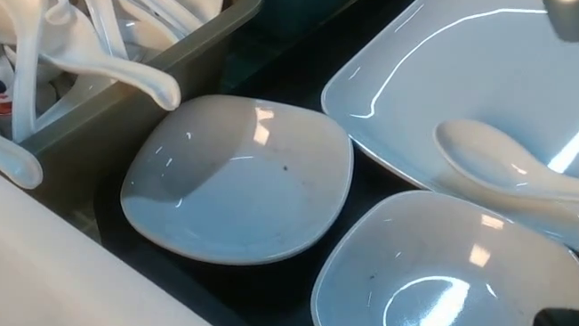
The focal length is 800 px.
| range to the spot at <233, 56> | 595 millimeters |
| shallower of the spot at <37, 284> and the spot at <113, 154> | the spot at <37, 284> |
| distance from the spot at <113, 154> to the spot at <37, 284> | 191 millimeters |
